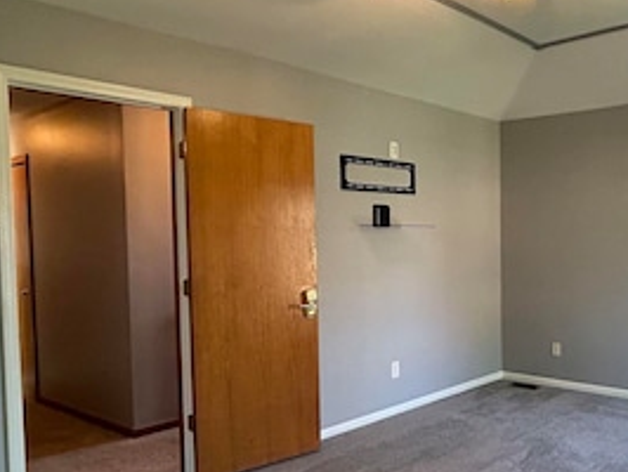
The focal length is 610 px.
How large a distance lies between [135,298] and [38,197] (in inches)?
62.5

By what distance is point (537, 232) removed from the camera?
5235 mm

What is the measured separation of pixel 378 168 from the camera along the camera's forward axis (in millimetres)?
4581

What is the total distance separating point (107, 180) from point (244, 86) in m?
1.51

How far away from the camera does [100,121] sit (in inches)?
197

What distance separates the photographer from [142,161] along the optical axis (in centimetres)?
486

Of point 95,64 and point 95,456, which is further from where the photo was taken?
point 95,456

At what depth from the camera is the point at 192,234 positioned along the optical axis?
369 centimetres

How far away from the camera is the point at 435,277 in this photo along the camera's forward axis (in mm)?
4963

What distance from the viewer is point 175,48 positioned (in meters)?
3.72

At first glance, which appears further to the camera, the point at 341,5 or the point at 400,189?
the point at 400,189

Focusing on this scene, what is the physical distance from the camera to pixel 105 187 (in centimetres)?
500

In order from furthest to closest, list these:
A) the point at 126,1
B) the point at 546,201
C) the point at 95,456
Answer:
the point at 546,201
the point at 95,456
the point at 126,1

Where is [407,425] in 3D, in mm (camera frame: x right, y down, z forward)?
(698, 1382, 4359)

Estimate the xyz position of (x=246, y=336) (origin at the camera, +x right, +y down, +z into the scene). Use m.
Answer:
(-0.34, 0.60, 3.83)

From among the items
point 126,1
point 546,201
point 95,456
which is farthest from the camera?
point 546,201

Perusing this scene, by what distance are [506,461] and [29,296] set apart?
4.34m

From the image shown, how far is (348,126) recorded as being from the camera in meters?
4.42

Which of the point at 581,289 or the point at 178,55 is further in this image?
the point at 581,289

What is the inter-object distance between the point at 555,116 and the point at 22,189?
15.1 ft

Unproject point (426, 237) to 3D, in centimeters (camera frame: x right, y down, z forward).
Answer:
(93, 2, 489)

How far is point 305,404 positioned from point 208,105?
1.89 meters

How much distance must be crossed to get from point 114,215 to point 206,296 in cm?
152
